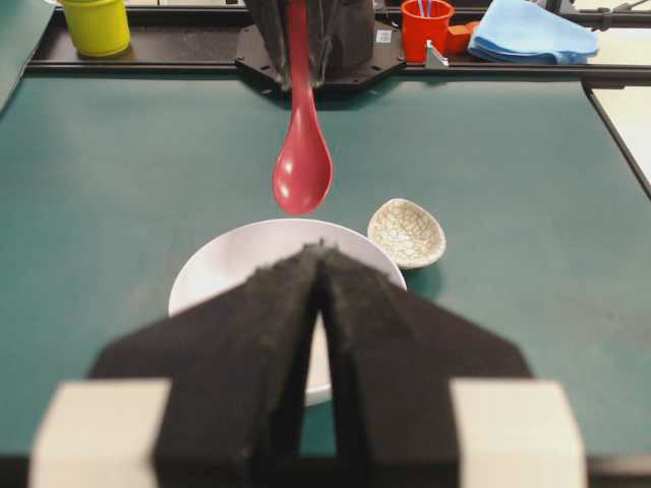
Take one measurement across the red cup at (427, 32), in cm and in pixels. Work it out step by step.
True size ≈ 5.4 cm
Edge pixels: (402, 32), (448, 32)
Size in pixels = 448 - 402 = 46 px
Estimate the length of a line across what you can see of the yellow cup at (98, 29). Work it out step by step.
True size ≈ 7.1 cm
Edge pixels: (68, 29), (129, 29)
Size in pixels = 129 - 68 = 61 px
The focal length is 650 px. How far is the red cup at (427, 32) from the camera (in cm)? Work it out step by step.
Depth = focal length × true size / size in pixels = 650 × 5.4 / 46 = 76.3 cm
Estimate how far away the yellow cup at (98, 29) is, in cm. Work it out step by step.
Depth = focal length × true size / size in pixels = 650 × 7.1 / 61 = 75.7 cm
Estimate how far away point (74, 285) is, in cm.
48.8
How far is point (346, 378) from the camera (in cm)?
6.8
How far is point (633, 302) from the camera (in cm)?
47.3
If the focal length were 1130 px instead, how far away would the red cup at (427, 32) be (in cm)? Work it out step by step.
Depth = focal length × true size / size in pixels = 1130 × 5.4 / 46 = 132.7 cm
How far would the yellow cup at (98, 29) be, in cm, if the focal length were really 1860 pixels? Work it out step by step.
Depth = focal length × true size / size in pixels = 1860 × 7.1 / 61 = 216.5 cm
